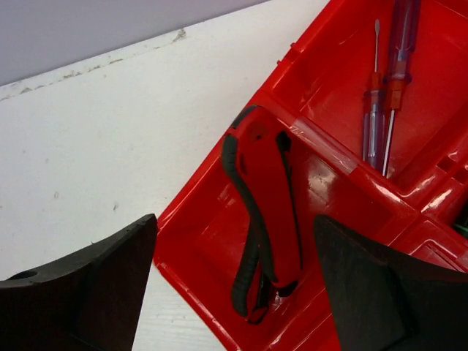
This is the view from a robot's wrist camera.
[INFO] the red tray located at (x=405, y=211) side relative to gripper (left/right): Right
[INFO] the red tray z distance from camera: 15.7 centimetres
